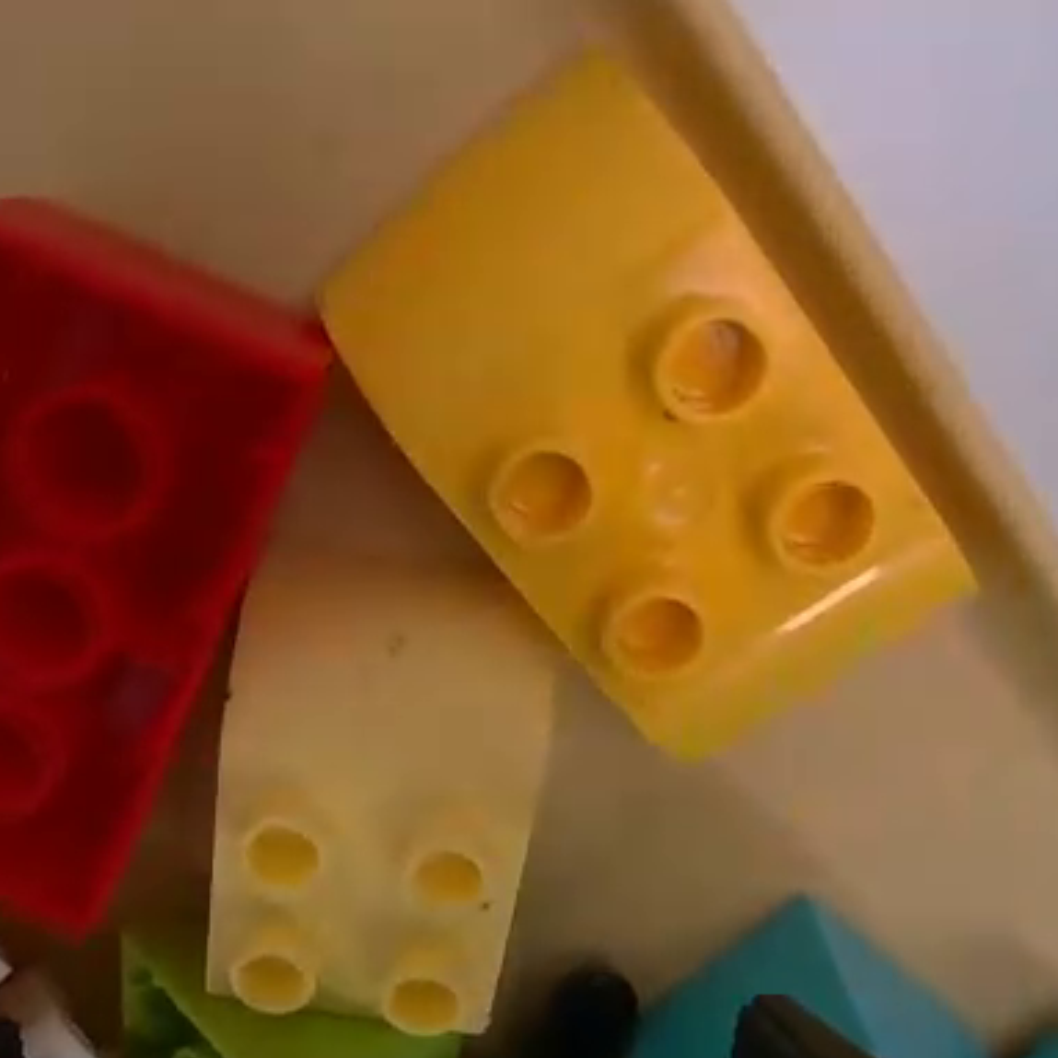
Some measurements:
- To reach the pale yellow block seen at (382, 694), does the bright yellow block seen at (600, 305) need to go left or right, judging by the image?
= left
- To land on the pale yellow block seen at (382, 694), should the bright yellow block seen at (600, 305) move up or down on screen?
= down
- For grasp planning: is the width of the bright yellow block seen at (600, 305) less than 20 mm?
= no
